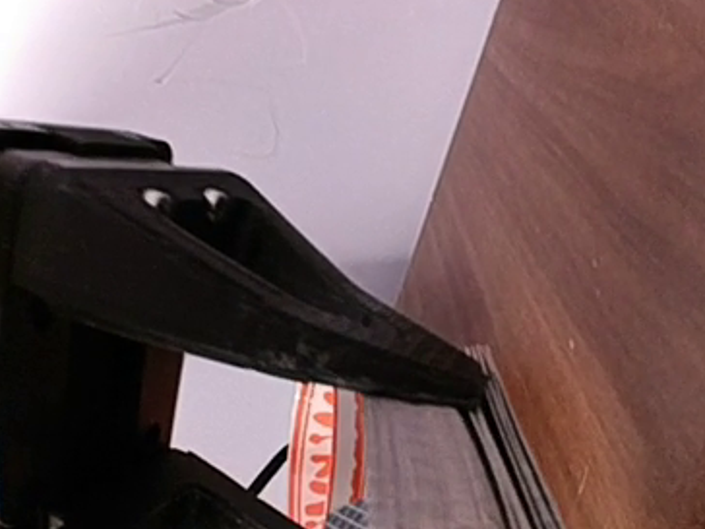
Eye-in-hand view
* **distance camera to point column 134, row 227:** 9.4cm.
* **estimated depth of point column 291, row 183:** 42.6cm.
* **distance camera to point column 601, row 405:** 17.4cm.
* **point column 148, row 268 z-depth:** 9.5cm.
